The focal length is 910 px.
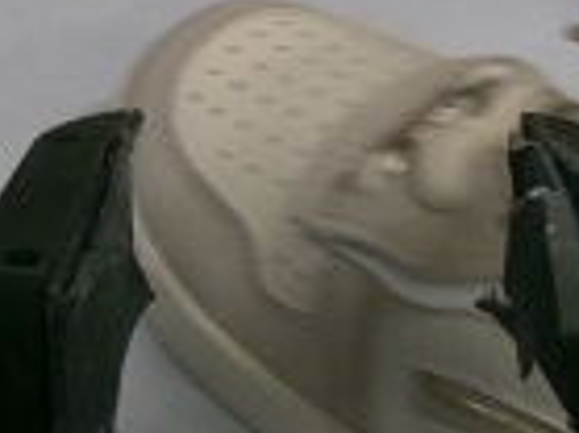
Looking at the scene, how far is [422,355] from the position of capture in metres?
0.149

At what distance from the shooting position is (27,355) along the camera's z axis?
0.073 metres

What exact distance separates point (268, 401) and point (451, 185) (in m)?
0.051

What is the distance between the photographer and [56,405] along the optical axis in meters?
0.074

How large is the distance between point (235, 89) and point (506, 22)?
95 millimetres

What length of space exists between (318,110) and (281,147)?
0.44 inches

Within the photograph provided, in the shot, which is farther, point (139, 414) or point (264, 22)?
point (264, 22)

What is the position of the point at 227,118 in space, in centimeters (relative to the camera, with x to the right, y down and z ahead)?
(-1.2, -1.9, 17.4)

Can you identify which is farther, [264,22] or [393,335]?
[264,22]

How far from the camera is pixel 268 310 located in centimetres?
16.0

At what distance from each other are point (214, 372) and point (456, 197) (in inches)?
2.20

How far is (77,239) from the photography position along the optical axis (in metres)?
0.079

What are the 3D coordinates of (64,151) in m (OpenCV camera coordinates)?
(-0.023, -0.007, 0.092)

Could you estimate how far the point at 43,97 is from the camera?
0.643 ft

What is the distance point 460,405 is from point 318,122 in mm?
57

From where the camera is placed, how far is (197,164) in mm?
169

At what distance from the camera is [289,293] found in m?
0.158

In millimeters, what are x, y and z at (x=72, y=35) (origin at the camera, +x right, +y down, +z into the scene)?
(-51, -43, 207)

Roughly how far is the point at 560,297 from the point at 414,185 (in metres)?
0.065

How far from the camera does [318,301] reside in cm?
15.6
